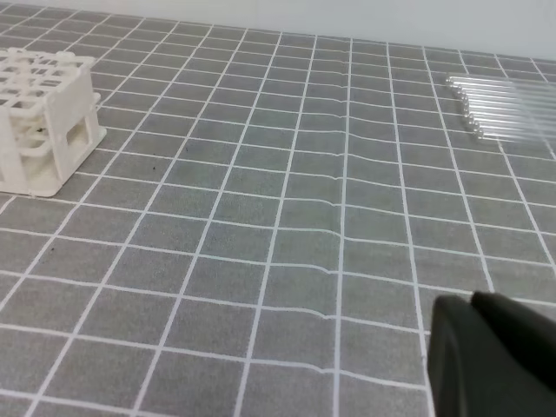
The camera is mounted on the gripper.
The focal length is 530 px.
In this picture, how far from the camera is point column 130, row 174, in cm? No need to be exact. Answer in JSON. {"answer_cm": 41}
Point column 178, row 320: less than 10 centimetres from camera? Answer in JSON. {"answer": false}
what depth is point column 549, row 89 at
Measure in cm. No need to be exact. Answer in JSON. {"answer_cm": 60}
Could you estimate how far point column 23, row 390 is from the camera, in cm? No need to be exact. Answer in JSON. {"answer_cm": 25}
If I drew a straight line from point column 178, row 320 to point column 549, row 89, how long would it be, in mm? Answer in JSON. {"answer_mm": 516}
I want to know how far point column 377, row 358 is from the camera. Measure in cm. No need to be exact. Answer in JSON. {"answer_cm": 28}
